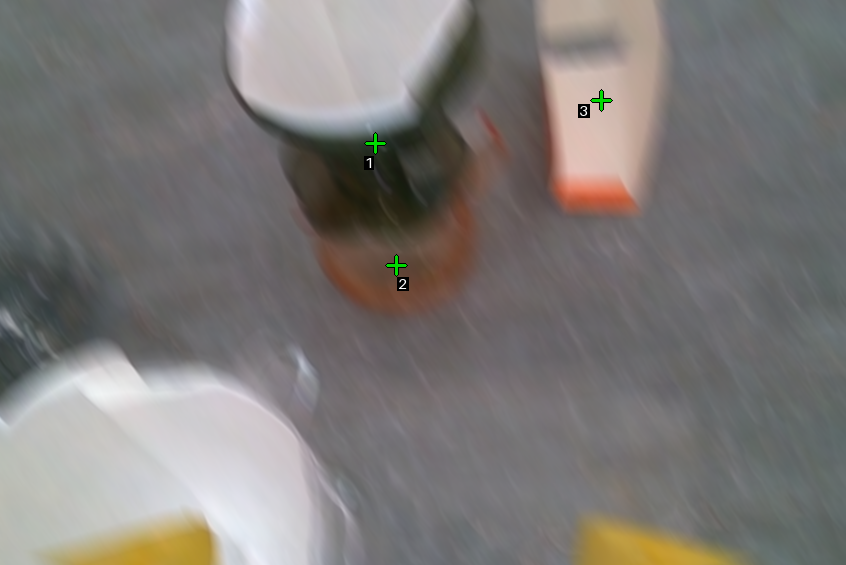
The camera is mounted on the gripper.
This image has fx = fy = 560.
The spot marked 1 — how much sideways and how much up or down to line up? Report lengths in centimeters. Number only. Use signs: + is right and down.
[-0.8, -4.6]
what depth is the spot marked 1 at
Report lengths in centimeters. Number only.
21.4
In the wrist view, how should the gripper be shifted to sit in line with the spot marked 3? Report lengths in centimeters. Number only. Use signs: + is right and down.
[14.7, -5.2]
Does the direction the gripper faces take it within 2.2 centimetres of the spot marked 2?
no
